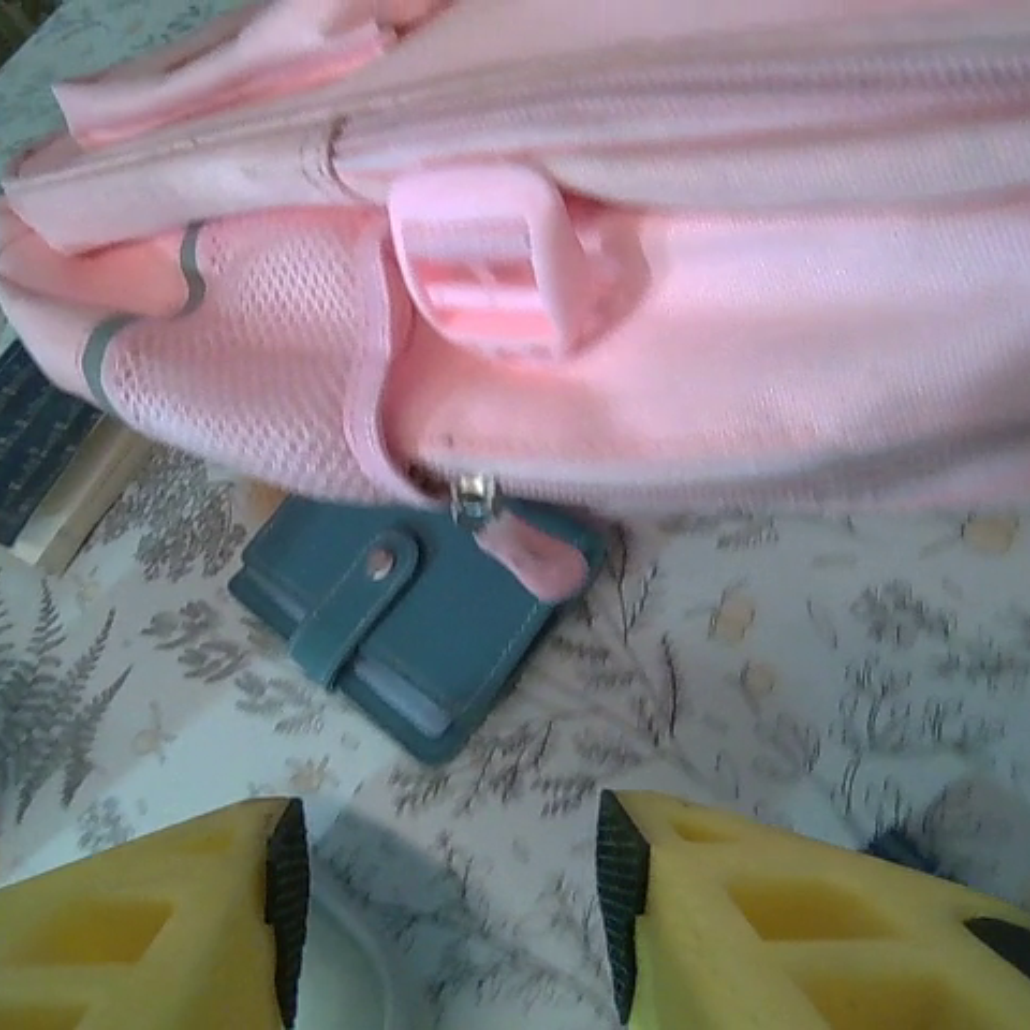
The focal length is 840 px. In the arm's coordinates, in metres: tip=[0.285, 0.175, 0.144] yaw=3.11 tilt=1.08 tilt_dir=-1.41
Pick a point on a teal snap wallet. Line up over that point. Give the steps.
Teal snap wallet: at (404, 623)
Going straight down, the gripper lands at: (644, 964)
Gap right in the image ≈ -0.053 m
Gap up in the image ≈ 0.091 m
Image right, in the arm's axes = (cos(yaw), sin(yaw)) = (cos(3.11), sin(3.11)) = (-1.000, 0.032)
Image up, in the arm's axes = (-sin(yaw), cos(yaw)) = (-0.032, -1.000)
Move = gap right × image right + gap up × image up = -0.053 × (-1.000, 0.032) + 0.091 × (-0.032, -1.000) = (0.050, -0.093) m
Goal = tip + move = (0.285, 0.175) + (0.050, -0.093) = (0.335, 0.082) m
Distance to move = √(0.050² + (-0.093)²) = 0.106 m
Already lined up (within 0.02 m)? 0.106 ≥ 0.02, so no
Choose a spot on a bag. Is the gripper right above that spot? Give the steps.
Bag: at (715, 322)
Going straight down, the gripper lands at: (644, 964)
Gap right in the image ≈ 0.043 m
Gap up in the image ≈ 0.077 m
Image right, in the arm's axes = (cos(yaw), sin(yaw)) = (cos(3.11), sin(3.11)) = (-1.000, 0.032)
Image up, in the arm's axes = (-sin(yaw), cos(yaw)) = (-0.032, -1.000)
Move = gap right × image right + gap up × image up = 0.043 × (-1.000, 0.032) + 0.077 × (-0.032, -1.000) = (-0.045, -0.076) m
Goal = tip + move = (0.285, 0.175) + (-0.045, -0.076) = (0.240, 0.099) m
Distance to move = √((-0.045)² + (-0.076)²) = 0.088 m
Lined up (within 0.02 m)? 0.088 ≥ 0.02, so no
